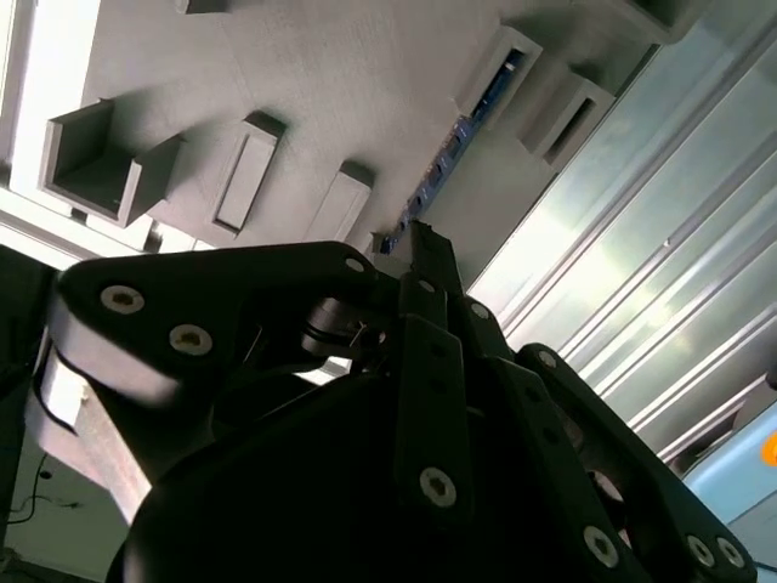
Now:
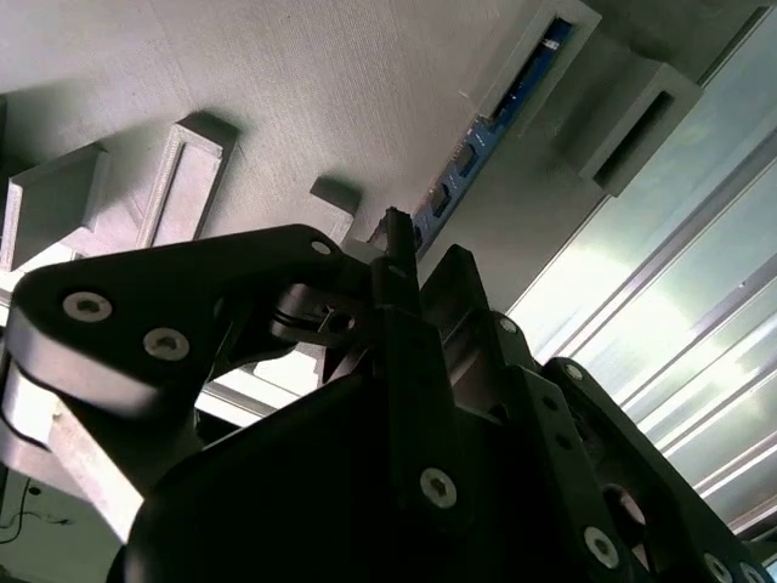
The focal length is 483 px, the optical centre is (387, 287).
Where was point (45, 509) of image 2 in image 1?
[56, 493]
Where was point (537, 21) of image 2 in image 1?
[500, 49]
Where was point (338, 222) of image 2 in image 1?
[359, 194]
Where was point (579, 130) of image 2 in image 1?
[535, 125]
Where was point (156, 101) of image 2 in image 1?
[225, 104]
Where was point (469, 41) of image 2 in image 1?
[455, 62]
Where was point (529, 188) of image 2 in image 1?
[501, 168]
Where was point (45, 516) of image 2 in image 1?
[56, 500]
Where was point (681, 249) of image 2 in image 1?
[617, 215]
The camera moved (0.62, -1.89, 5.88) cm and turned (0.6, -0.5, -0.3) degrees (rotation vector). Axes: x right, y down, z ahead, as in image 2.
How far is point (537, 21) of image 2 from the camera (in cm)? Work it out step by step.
Match in image 1: (500, 49)
Lens distortion: small
With the camera's turn undone = (500, 49) rotated by (-0.6, 0.5, 0.3) degrees = (505, 55)
Shift in y = 55 − 21 = 34 px
Pixels from centre = 55 − 287 = -232 px
Depth = (focal length × move down − pixels from centre × move ahead) / shift = (483 × (-1.89) − (-232) × 5.88) / 34 = (-912.87 − (-1364.16)) / 34 = 451.29 / 34 = 13.3 cm
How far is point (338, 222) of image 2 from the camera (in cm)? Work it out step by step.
Match in image 1: (359, 194)
Lens distortion: small
With the camera's turn undone = (359, 194) rotated by (-0.6, 0.5, 0.3) degrees = (364, 199)
Shift in x = 364 − 338 = 26 px
Pixels from centre = 364 − 387 = -23 px
Depth = (focal length × move right − pixels from centre × move ahead) / shift = (483 × 0.62 − (-23) × 5.88) / 26 = (299.46 − (-135.24)) / 26 = 434.7 / 26 = 16.7 cm
